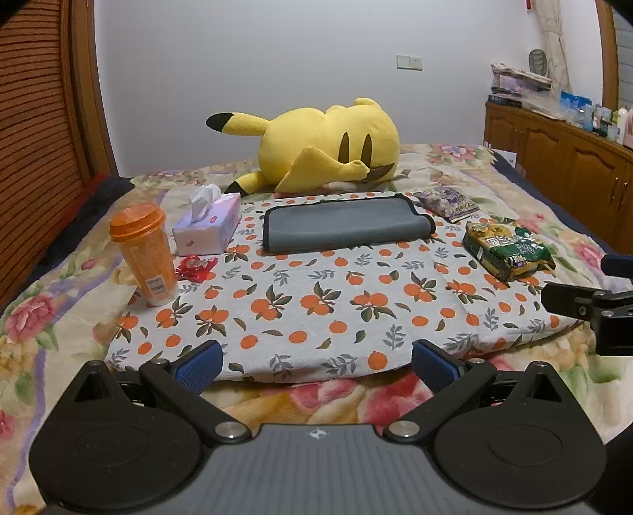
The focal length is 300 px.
How far into the scene is the orange cup at <144, 252>, counting from the camera? Write numbers in words. thirty-three centimetres
depth from camera for the red wrapper at <196, 267>
Write numbers in words. forty-four centimetres
What depth does the camera see the orange-print cloth at <325, 301> at? Write numbers in words. thirty-eight centimetres
Identify whichever of the yellow plush toy at <328, 149> and the grey towel at <346, 226> lies farther from the camera. the yellow plush toy
The spot at pixel <536, 122> vs the tissue box at <208, 228>: is the first one farther from the camera? Write 1 for yes and 0 for no. 1
I want to know how far the spot at pixel <152, 187> is from the camera. Write numbers in words. eighty-three centimetres
Find the depth of the spot at pixel <251, 55>. Write numbers in words. one hundred thirty-three centimetres
Looking at this photo, what's the depth of the spot at pixel <279, 157>? Write numbers in words. sixty-nine centimetres
